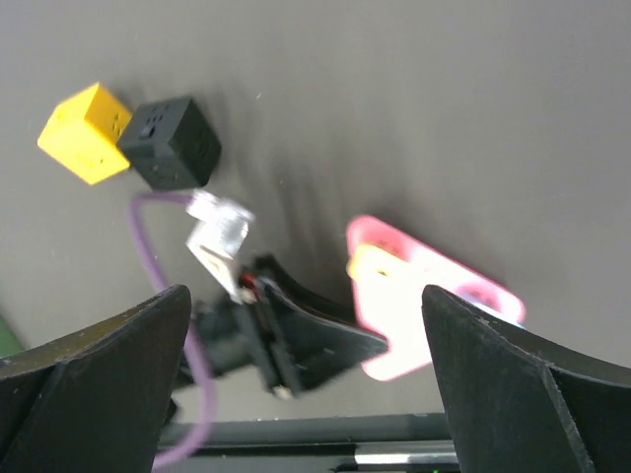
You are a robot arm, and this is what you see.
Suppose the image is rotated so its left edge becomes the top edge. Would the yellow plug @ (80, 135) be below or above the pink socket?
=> Above
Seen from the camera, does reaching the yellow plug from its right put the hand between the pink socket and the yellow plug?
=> Yes
